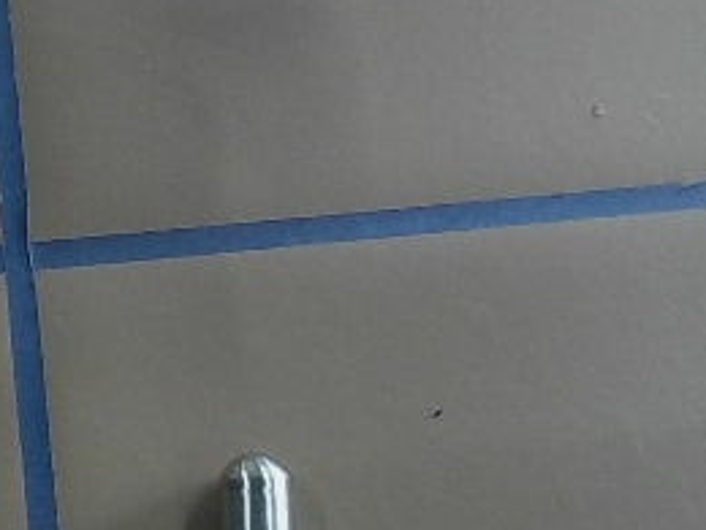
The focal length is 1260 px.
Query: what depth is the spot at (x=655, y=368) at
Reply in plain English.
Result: 44.6 centimetres, roughly.
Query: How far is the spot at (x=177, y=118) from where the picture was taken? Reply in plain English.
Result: About 43.3 centimetres from the camera.
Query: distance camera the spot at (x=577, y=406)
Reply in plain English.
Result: Close to 43.8 centimetres.
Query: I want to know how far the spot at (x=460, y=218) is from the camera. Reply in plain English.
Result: 44.4 centimetres from the camera.
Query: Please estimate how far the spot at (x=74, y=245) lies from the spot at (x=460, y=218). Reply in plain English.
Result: They're about 13.2 centimetres apart.
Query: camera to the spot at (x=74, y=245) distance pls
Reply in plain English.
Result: The spot at (x=74, y=245) sits about 41.9 centimetres away.
